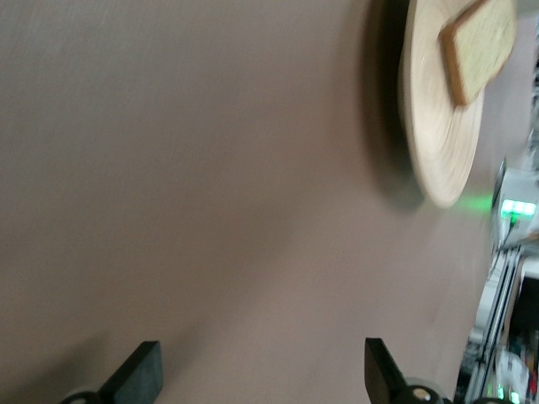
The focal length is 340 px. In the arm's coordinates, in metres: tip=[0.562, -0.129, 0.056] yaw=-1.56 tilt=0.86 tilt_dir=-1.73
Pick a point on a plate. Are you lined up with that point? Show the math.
Plate: at (441, 130)
Where the gripper would land, going straight down: (190, 307)
Offset right in the picture ≈ 0.392 m
Offset up in the picture ≈ 0.106 m
Picture right, in the arm's axes = (cos(yaw), sin(yaw)) = (cos(-1.56), sin(-1.56)) = (0.011, -1.000)
Picture up, in the arm's axes = (-sin(yaw), cos(yaw)) = (1.000, 0.011)
Move = offset right × picture right + offset up × picture up = 0.392 × (0.011, -1.000) + 0.106 × (1.000, 0.011) = (0.110, -0.391) m
Target = tip + move = (0.562, -0.129) + (0.110, -0.391) = (0.672, -0.520) m
Length of the move = √(0.110² + (-0.391)²) = 0.406 m
Lined up (within 0.02 m)? 0.406 ≥ 0.02, so no
